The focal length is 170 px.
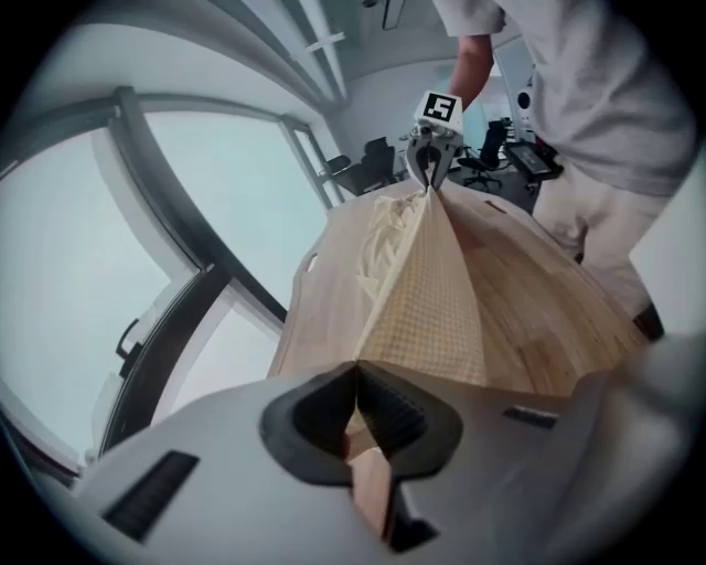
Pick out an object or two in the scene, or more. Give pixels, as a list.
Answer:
- fabric (429,297)

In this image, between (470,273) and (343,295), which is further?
(343,295)

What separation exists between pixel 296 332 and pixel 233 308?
431 mm

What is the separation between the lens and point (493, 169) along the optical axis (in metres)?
1.684

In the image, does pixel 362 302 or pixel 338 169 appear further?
pixel 338 169

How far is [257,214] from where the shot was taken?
2.894 ft

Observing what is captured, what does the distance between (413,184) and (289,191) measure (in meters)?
1.031

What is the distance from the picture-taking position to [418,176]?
27.7cm

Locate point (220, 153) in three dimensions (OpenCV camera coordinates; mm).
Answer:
(-754, -720, 644)

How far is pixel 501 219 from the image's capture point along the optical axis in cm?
36.4

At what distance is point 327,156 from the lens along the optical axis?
2.298 m

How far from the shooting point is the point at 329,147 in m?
2.207

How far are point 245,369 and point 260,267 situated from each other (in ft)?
1.674

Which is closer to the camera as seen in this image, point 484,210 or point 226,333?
point 484,210

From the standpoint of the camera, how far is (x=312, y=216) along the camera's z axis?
1585mm

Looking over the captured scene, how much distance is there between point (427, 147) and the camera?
0.261 metres

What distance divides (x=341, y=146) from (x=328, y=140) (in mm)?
301

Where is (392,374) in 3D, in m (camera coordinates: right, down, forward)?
(0.022, 0.054, 0.087)
